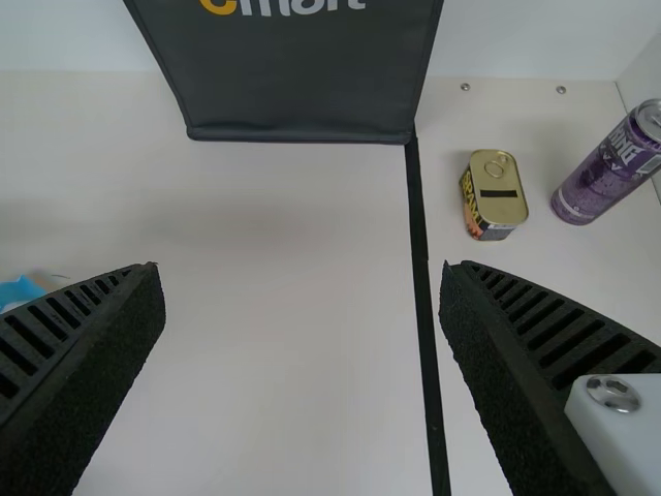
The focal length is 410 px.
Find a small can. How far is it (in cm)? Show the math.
Position in the image: (494, 200)
Edge pixels: (483, 150), (501, 239)
Span in the image = sqrt((501 - 483)^2 + (239 - 150)^2) = 91 px
Physical span: about 11.0 cm
Distance from the camera = focal length * physical span / span in the image = 410 * 11.0 / 91 = 49.6 cm
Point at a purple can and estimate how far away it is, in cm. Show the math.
Position in the image: (625, 160)
Edge pixels: (598, 146), (637, 186)
Span in the image = sqrt((637 - 598)^2 + (186 - 146)^2) = 56 px
Physical span: about 5.5 cm
Distance from the camera = focal length * physical span / span in the image = 410 * 5.5 / 56 = 40.3 cm
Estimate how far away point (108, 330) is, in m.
0.09
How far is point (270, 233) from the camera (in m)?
0.48
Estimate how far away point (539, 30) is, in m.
0.53
